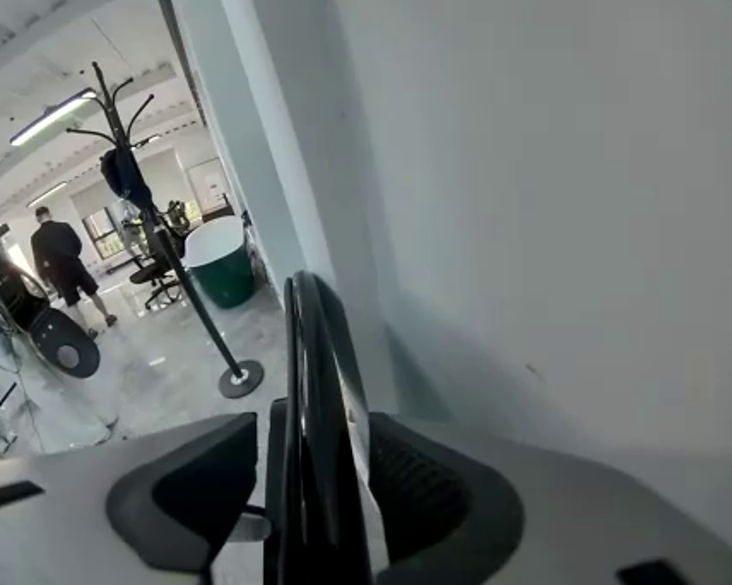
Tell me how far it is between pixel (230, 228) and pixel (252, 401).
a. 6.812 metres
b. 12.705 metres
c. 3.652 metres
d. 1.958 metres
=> d
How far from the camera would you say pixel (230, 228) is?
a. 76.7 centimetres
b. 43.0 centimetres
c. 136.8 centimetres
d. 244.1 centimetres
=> d
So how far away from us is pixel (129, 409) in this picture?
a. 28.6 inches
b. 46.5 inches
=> b
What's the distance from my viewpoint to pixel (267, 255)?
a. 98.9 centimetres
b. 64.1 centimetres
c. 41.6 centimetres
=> a
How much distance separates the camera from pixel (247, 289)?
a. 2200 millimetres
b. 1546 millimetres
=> a
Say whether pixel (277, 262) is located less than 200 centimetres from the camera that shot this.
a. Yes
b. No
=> a
